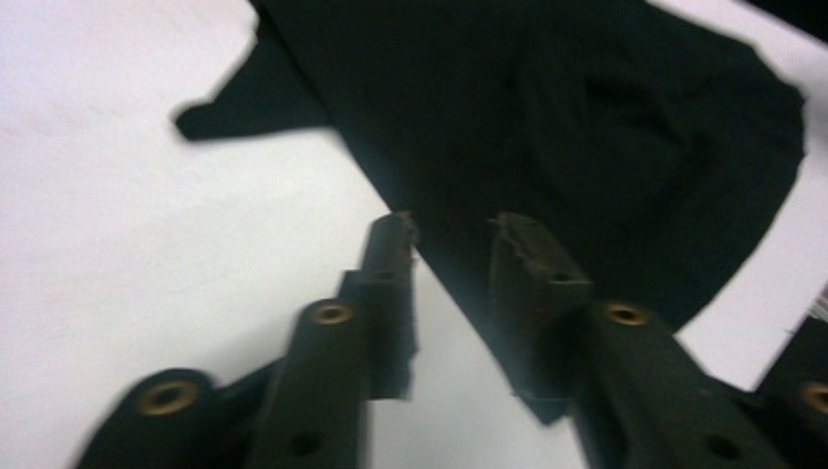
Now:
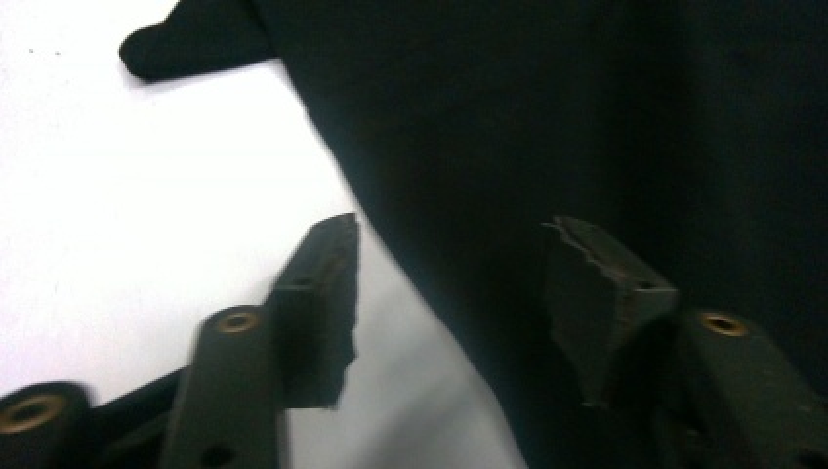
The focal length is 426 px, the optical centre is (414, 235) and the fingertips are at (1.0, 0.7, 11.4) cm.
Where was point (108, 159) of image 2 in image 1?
[163, 197]
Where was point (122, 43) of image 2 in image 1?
[172, 112]
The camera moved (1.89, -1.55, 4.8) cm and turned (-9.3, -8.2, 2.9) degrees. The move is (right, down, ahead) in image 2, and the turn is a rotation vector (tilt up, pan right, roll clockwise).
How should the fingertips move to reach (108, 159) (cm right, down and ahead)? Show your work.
Same point in image 1: (163, 197)
Lens distortion: small
Without the rotation = (163, 197) rotated by (9.3, 8.2, -2.9) degrees = (231, 142)
Parallax in x = 231 - 108 = 123 px
Pixels from centre = 231 - 414 = -183 px
Depth = (focal length · move right - pixels from centre · move ahead) / parallax = (426 · 1.89 - (-183) · 4.8) / 123 = (805.14 - (-878.4)) / 123 = 1683.54 / 123 = 13.7 cm
Right of the camera ≈ -10.0 cm
Down from the camera ≈ -2.5 cm
From the fingertips = (right, down, depth) - fingertips = (-10.0, -2.5, 13.7) - (1.0, 0.7, 11.4) = (-11.0, -3.2, 2.3) cm
Would the fingertips close on that exact spot? no
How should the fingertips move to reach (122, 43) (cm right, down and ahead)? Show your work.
Same point in image 1: (172, 112)
Lens distortion: small
Without the rotation = (172, 112) rotated by (9.3, 8.2, -2.9) degrees = (229, 56)
Parallax in x = 229 - 122 = 107 px
Pixels from centre = 229 - 414 = -185 px
Depth = (focal length · move right - pixels from centre · move ahead) / parallax = (426 · 1.89 - (-185) · 4.8) / 107 = (805.14 - (-888)) / 107 = 1693.14 / 107 = 15.8 cm
Right of the camera ≈ -11.0 cm
Down from the camera ≈ -7.2 cm
From the fingertips = (right, down, depth) - fingertips = (-11.0, -7.2, 15.8) - (1.0, 0.7, 11.4) = (-12.0, -7.9, 4.4) cm
Would the fingertips close on that exact spot? no
